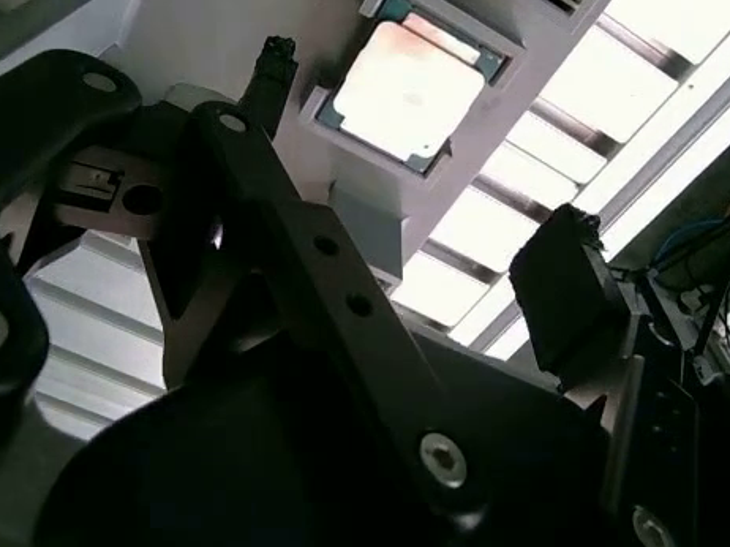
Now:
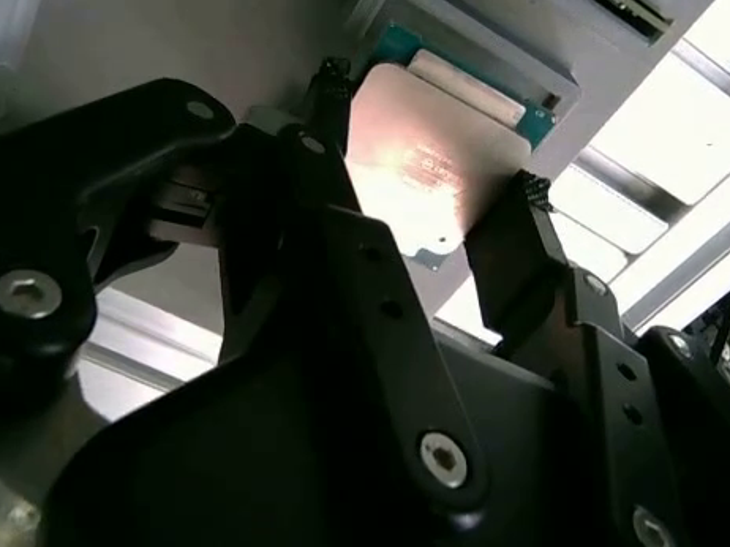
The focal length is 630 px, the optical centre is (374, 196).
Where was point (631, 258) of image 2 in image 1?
[580, 187]
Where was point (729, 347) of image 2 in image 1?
[722, 322]
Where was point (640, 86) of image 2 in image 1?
[576, 51]
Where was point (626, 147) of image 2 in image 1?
[569, 98]
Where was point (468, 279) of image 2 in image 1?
[455, 203]
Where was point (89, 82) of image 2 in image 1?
[175, 56]
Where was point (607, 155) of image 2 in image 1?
[555, 105]
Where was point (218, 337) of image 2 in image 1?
hidden
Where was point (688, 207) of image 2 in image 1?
[621, 145]
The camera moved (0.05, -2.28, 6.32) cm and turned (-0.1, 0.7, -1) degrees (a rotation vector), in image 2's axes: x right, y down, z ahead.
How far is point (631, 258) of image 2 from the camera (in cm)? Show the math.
Same point in image 1: (580, 187)
Lens distortion: small
With the camera's turn undone = (580, 187) rotated by (0.1, -0.7, 1) degrees = (572, 189)
Parallax in y = 189 - 258 = -69 px
Pixels from centre = 189 - 196 = -7 px
Depth = (focal length · move down - pixels from centre · move ahead) / parallax = (630 · (-2.28) - (-7) · 6.32) / (-69) = (-1436.4 - (-44.24)) / (-69) = -1392.16 / (-69) = 20.2 cm
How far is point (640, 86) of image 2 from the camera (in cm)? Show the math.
Same point in image 1: (576, 51)
Lens distortion: small
With the camera's turn undone = (576, 51) rotated by (0.1, -0.7, 1) degrees = (570, 54)
Parallax in x = 570 - 640 = -70 px
Pixels from centre = 570 - 374 = 196 px
Depth = (focal length · move right - pixels from centre · move ahead) / parallax = (630 · 0.05 - 196 · 6.32) / (-70) = (31.5 - 1238.72) / (-70) = -1207.22 / (-70) = 17.2 cm
